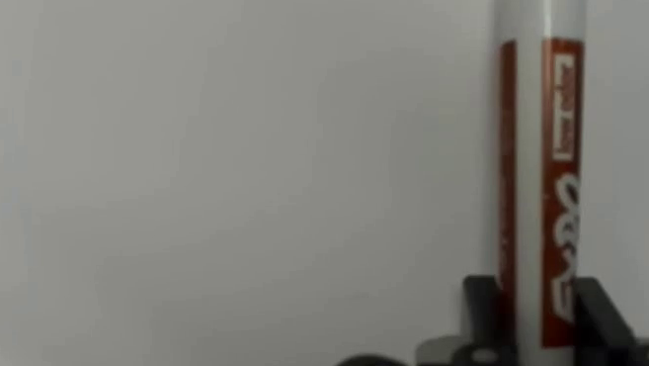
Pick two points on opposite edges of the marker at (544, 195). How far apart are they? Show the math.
Physical span ~ 1.7 cm
Endpoints: (499, 195), (579, 195)
Span in the image = 579 - 499 = 80 px
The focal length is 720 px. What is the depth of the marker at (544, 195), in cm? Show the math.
Distance from the camera = focal length * physical span / span in the image = 720 * 1.7 / 80 = 15.3 cm
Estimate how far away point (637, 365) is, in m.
0.12
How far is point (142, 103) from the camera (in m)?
0.16
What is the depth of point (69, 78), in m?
0.16
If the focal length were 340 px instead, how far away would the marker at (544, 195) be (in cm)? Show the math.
Distance from the camera = focal length * physical span / span in the image = 340 * 1.7 / 80 = 7.2 cm
